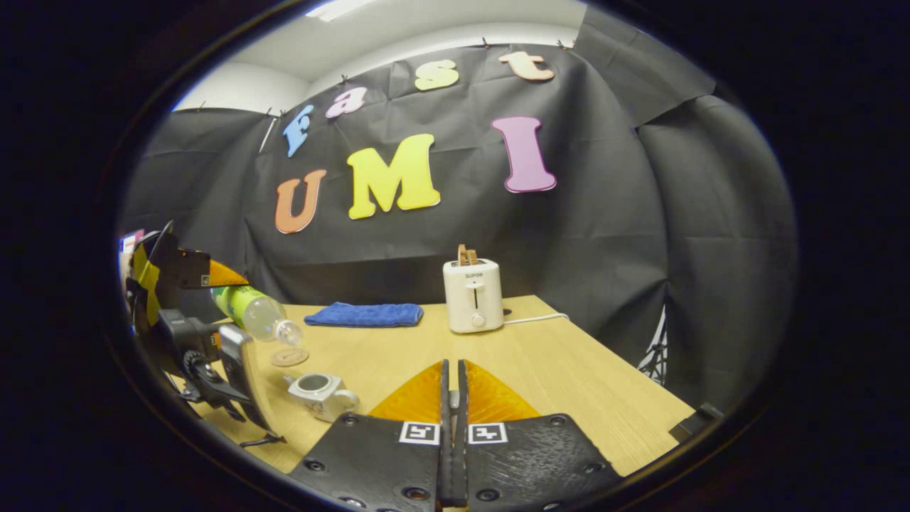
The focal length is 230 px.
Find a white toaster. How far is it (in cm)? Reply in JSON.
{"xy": [472, 295], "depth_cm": 47.2}
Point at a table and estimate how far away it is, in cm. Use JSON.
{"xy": [569, 384], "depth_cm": 23.2}
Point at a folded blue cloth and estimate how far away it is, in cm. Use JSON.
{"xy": [366, 313], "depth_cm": 60.7}
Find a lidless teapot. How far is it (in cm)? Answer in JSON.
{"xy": [321, 393], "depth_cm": 16.9}
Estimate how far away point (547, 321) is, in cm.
48.4
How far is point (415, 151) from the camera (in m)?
0.71
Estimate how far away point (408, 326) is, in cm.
56.0
